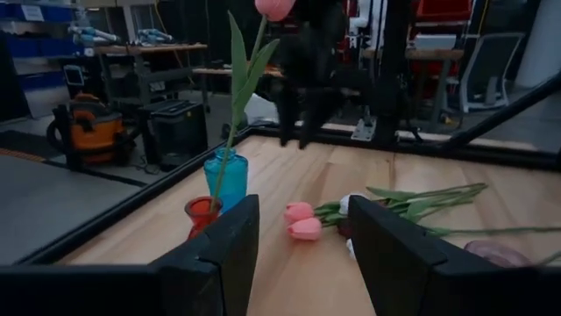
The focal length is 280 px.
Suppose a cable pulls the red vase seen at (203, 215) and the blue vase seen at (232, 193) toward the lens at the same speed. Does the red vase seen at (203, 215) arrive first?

yes

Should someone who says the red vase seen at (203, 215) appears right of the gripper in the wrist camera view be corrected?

yes

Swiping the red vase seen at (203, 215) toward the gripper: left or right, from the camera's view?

right

